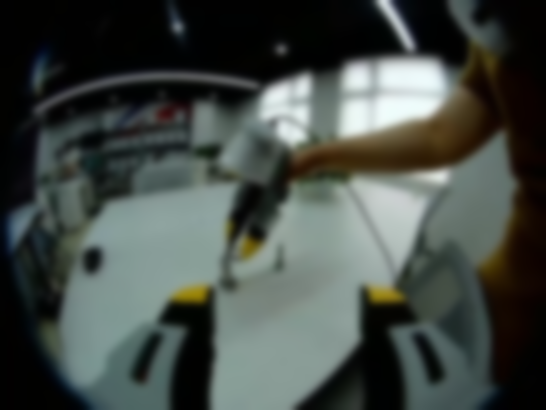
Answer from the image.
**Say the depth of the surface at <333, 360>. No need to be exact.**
18 cm

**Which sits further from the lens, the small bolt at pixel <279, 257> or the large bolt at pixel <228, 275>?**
the small bolt

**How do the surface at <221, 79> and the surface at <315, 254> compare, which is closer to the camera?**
the surface at <315, 254>

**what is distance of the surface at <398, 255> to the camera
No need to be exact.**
45 cm

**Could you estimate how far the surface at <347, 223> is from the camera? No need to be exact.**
67 cm

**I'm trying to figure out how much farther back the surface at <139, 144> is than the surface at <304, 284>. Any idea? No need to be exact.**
320 cm

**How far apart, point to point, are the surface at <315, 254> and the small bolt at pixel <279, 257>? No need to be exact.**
12 cm

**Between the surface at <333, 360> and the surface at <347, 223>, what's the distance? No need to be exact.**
55 cm

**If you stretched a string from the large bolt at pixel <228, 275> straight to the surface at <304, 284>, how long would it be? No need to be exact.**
15 cm

